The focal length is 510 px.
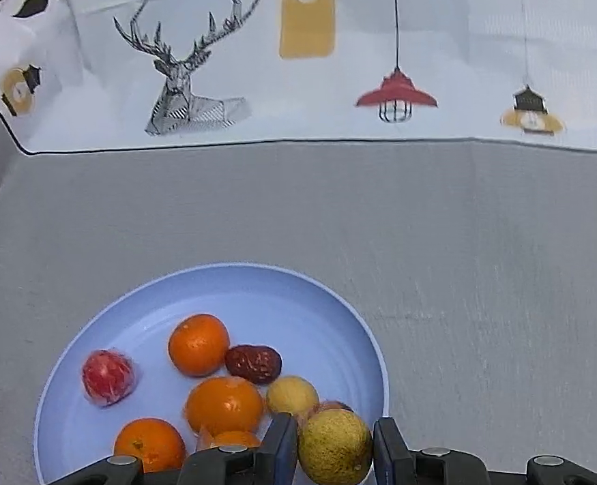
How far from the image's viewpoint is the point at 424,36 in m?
0.504

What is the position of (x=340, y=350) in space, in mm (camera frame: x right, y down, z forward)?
(23, 60, 281)

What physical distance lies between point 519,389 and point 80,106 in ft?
1.962

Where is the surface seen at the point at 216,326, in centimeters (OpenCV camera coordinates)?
(-4.7, 4.8, 28.9)

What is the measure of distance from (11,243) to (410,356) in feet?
1.245

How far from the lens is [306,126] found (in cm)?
50.1

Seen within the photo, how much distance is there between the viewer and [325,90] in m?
0.524

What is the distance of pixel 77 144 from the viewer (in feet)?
1.826

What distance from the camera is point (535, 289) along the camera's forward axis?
12.02 inches

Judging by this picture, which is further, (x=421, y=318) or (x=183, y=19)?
(x=183, y=19)

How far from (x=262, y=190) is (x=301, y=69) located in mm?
183

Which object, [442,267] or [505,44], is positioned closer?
[442,267]

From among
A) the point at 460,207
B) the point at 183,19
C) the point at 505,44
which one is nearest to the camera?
the point at 460,207

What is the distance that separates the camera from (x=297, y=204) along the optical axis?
410mm

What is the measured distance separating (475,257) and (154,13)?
0.494m

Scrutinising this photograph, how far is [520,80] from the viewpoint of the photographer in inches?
18.87

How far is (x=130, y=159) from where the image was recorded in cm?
51.1

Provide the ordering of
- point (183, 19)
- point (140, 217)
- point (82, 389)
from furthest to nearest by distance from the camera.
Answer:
point (183, 19) > point (140, 217) > point (82, 389)

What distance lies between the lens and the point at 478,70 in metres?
0.491

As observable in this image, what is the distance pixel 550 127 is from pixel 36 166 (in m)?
0.554

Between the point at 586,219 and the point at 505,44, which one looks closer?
the point at 586,219

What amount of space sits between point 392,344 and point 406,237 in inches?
3.76

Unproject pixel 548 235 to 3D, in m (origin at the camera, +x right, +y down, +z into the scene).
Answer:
(0.181, -0.009, 0.341)
